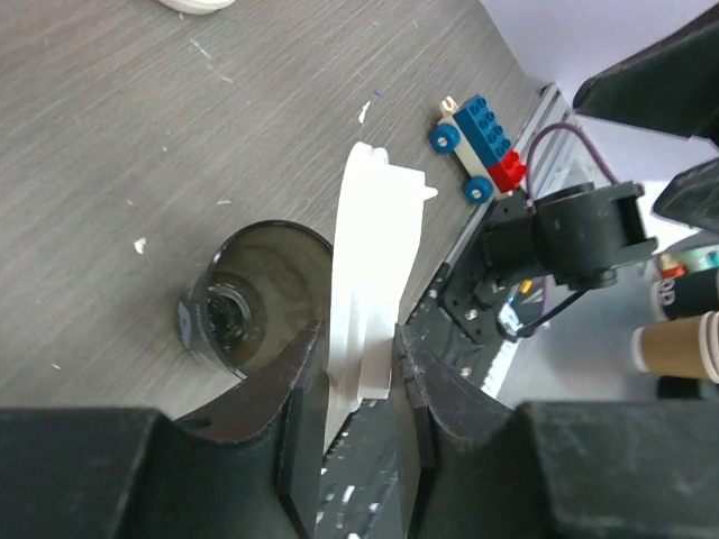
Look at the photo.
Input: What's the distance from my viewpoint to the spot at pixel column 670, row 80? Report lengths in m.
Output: Roughly 0.189 meters.
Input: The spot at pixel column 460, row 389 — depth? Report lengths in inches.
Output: It's 3.6 inches away.
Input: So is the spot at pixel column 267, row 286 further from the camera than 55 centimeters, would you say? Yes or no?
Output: No.
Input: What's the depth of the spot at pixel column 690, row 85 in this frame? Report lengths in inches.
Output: Estimated at 7.6 inches.
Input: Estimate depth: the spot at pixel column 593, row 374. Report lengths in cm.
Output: I'd say 59.5 centimeters.
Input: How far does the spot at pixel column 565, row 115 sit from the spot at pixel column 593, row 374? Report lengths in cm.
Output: Just about 35.5 centimeters.
